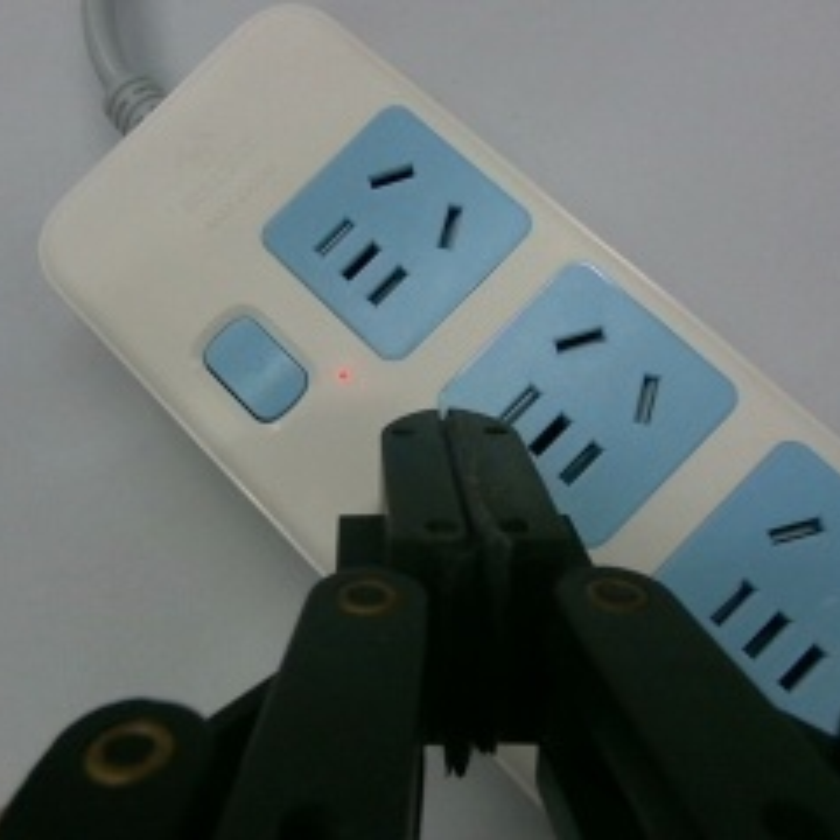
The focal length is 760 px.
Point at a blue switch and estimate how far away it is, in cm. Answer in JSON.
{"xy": [260, 369], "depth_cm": 12.6}
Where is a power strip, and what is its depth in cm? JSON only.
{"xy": [551, 390], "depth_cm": 11.9}
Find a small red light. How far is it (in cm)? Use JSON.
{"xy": [344, 376], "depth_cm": 12.4}
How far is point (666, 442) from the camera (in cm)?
11.5
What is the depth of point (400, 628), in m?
0.07
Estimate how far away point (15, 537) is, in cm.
15.7
